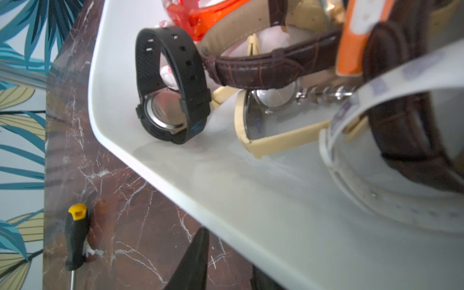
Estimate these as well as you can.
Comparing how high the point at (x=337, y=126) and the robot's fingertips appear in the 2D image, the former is higher.
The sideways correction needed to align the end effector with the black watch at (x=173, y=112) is 5cm to the left.
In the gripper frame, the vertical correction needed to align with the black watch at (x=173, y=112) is 5cm up.
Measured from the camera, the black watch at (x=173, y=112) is 14cm away.
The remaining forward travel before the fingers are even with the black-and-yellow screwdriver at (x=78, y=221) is 10cm.
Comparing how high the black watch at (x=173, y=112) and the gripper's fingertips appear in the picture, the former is higher.
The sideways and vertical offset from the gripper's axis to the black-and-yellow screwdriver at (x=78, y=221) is 22cm to the left and 11cm down.
